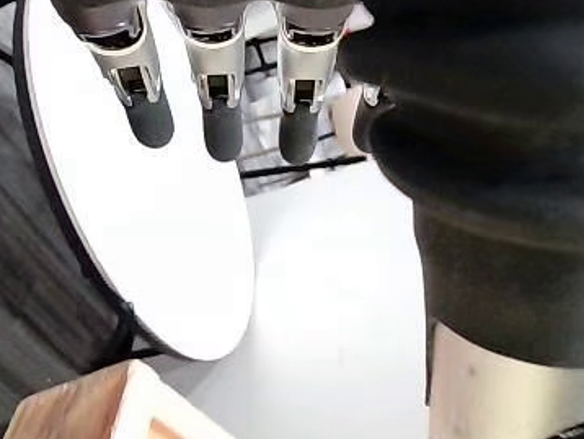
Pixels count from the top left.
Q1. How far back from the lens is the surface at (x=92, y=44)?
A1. Around 5.2 inches.

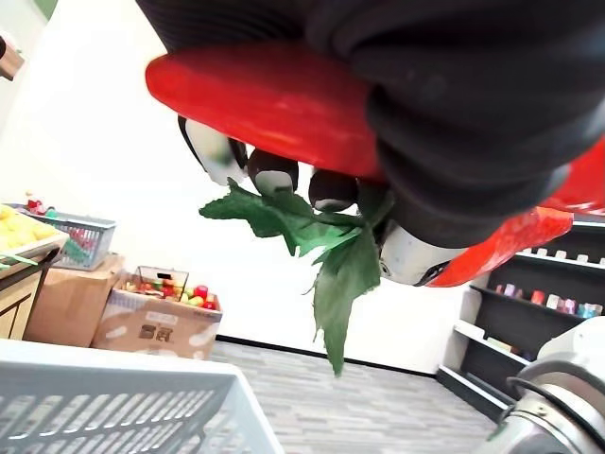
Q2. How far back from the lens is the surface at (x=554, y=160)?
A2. Around 2.1 inches.

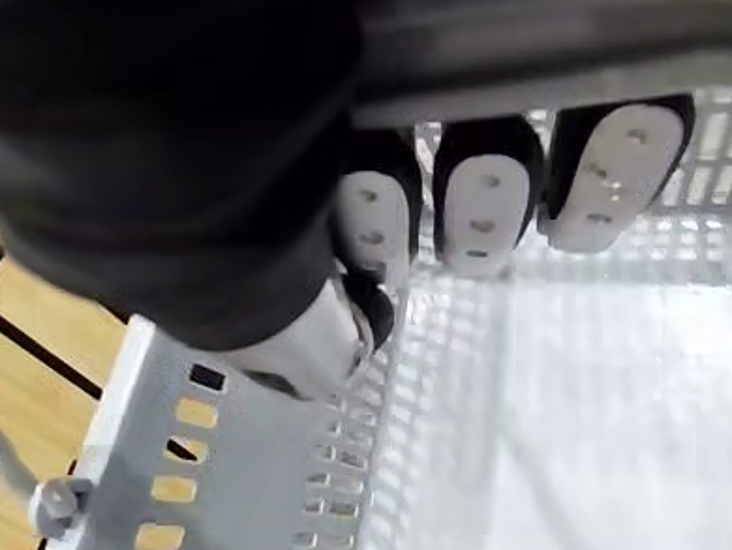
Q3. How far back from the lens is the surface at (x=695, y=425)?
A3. Around 11.4 inches.

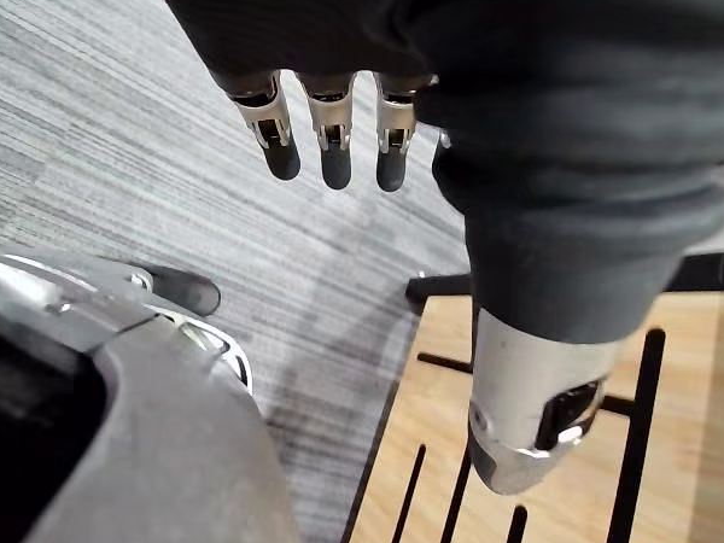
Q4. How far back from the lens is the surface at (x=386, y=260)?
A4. Around 26.9 inches.

